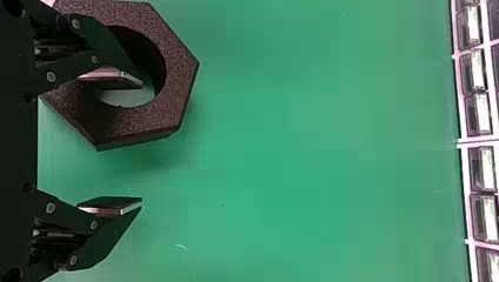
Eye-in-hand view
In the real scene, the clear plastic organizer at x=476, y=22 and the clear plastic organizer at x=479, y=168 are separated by 25.6 cm, point to point.
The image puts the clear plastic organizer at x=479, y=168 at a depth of 41.2 cm.
